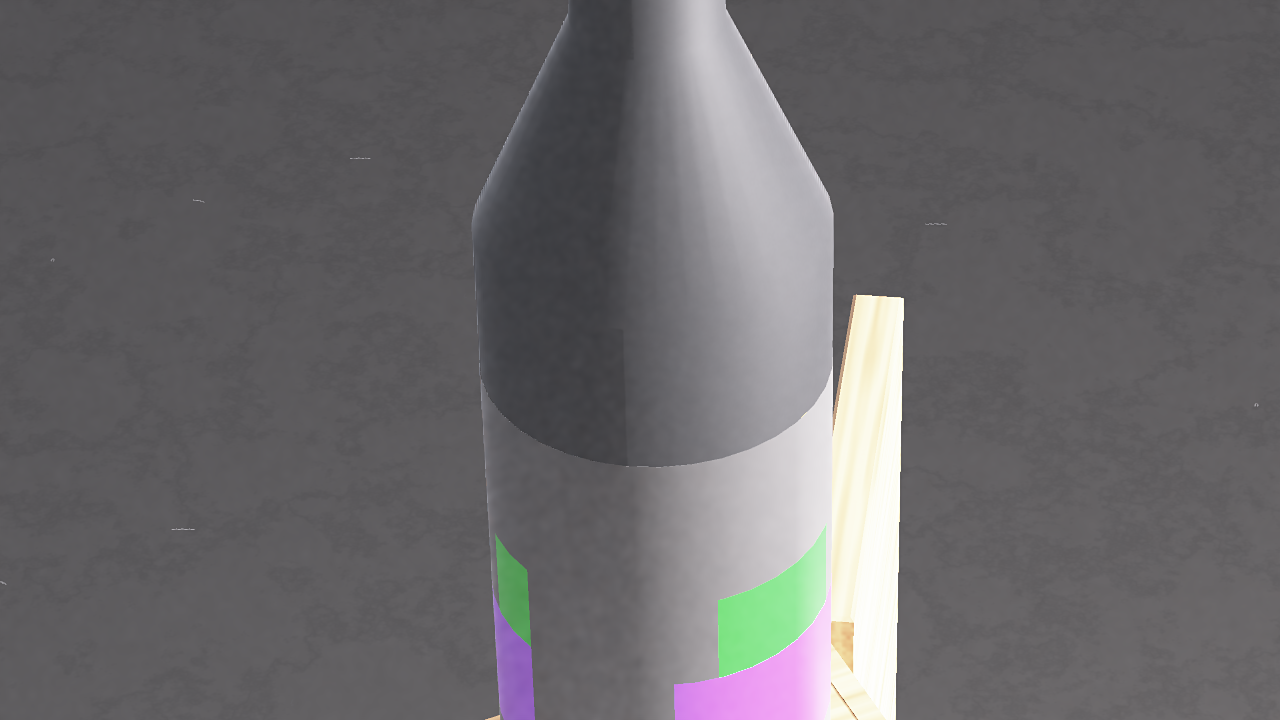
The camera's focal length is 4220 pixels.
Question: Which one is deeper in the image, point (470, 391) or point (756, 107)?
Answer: point (470, 391)

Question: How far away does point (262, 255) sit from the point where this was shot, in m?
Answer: around 2.05 m

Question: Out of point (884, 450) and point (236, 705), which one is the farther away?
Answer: point (236, 705)

